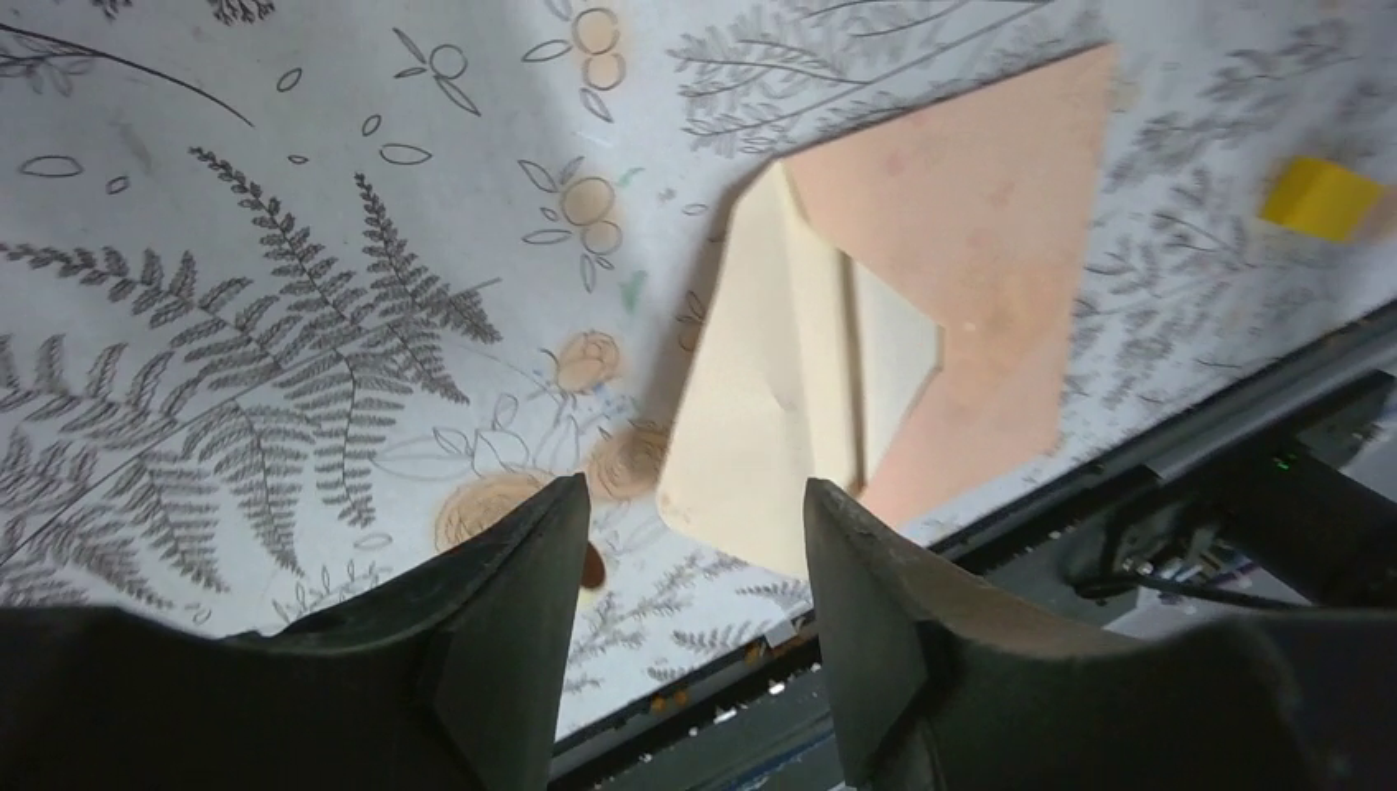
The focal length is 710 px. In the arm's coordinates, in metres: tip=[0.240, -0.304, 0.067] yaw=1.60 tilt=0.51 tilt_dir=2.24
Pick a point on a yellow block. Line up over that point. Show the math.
Yellow block: at (1322, 198)
Where the gripper would land: (604, 363)
Offset right in the image ≈ 0.285 m
Offset up in the image ≈ 0.017 m
Image right, in the arm's axes = (cos(yaw), sin(yaw)) = (cos(1.60), sin(1.60)) = (-0.029, 1.000)
Image up, in the arm's axes = (-sin(yaw), cos(yaw)) = (-1.000, -0.029)
Move = offset right × image right + offset up × image up = 0.285 × (-0.029, 1.000) + 0.017 × (-1.000, -0.029) = (-0.025, 0.285) m
Target = tip + move = (0.240, -0.304) + (-0.025, 0.285) = (0.215, -0.019) m
Length of the move = √((-0.025)² + 0.285²) = 0.286 m
Lined up to begin with (within 0.02 m)? 0.286 ≥ 0.02, so no
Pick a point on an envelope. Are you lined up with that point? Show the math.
Envelope: at (880, 358)
Where the gripper would land: (604, 363)
Offset right in the image ≈ 0.092 m
Offset up in the image ≈ -0.019 m
Image right, in the arm's axes = (cos(yaw), sin(yaw)) = (cos(1.60), sin(1.60)) = (-0.029, 1.000)
Image up, in the arm's axes = (-sin(yaw), cos(yaw)) = (-1.000, -0.029)
Move = offset right × image right + offset up × image up = 0.092 × (-0.029, 1.000) + (-0.019) × (-1.000, -0.029) = (0.016, 0.093) m
Target = tip + move = (0.240, -0.304) + (0.016, 0.093) = (0.256, -0.211) m
Length of the move = √(0.016² + 0.093²) = 0.094 m
Lined up (within 0.02 m)? 0.094 ≥ 0.02, so no
